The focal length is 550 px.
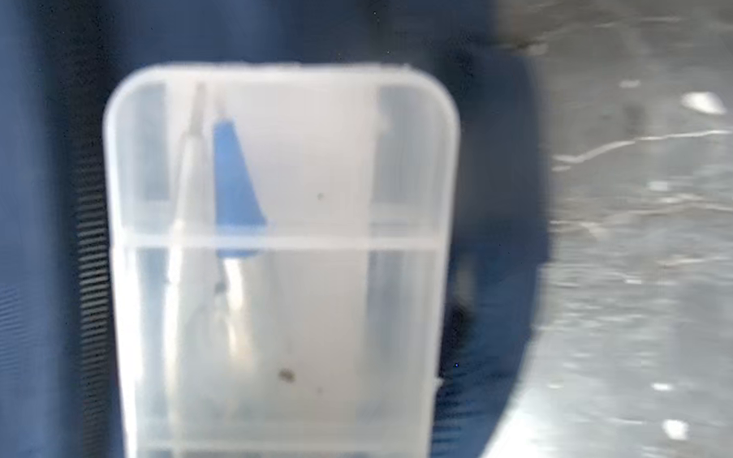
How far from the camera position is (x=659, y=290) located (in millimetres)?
209

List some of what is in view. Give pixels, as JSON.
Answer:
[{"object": "clear compass case", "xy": [276, 273]}]

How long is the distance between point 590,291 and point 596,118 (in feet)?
0.189

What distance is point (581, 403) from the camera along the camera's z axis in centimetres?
22.2

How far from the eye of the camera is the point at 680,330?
0.690ft

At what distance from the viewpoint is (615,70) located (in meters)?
0.199

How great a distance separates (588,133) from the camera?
204 mm

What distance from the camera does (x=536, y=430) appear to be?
0.228 m

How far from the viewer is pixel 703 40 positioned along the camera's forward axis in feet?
0.631

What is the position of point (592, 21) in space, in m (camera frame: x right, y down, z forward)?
(0.073, -0.066, 0.197)

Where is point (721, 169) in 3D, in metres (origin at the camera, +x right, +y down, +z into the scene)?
(0.111, -0.018, 0.198)

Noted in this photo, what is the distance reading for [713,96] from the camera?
0.195 metres
